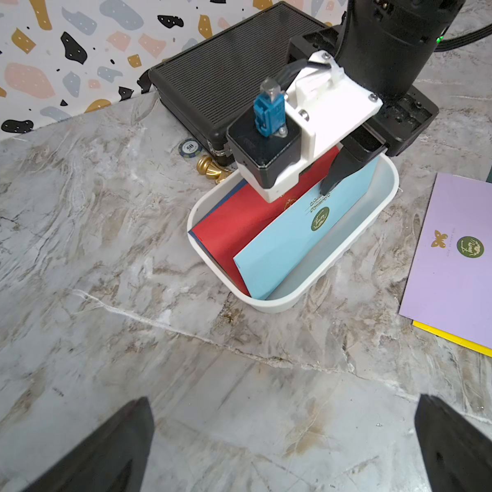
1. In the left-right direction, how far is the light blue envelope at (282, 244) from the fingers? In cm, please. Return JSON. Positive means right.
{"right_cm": -0.2}
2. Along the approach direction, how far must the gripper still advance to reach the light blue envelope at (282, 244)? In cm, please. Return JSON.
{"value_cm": 20.0}
